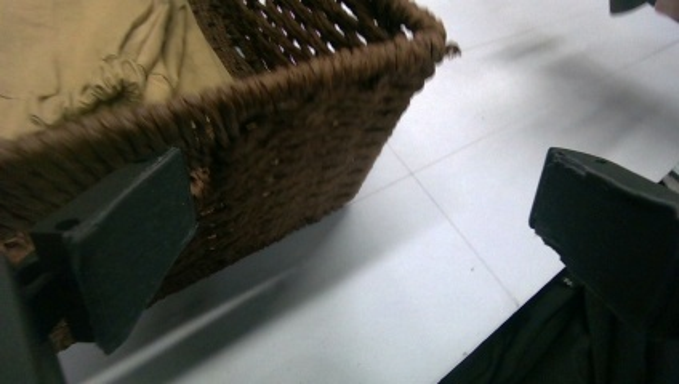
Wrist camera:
- I want to know how far the spot at (348,194) is from the camera.
- 0.202 meters
- Determine whether the spot at (109,32) is located at a distance greater than 0.5 meters from the camera. Yes or no?
- No
- which is nearer, the spot at (178,56) or the spot at (164,148)
- The spot at (164,148)
- Do you think the spot at (614,172) or the spot at (468,184) is closer to the camera?
- The spot at (614,172)
- I need to know if the spot at (183,287) is closer than 0.4 meters to the camera. Yes or no?
- Yes
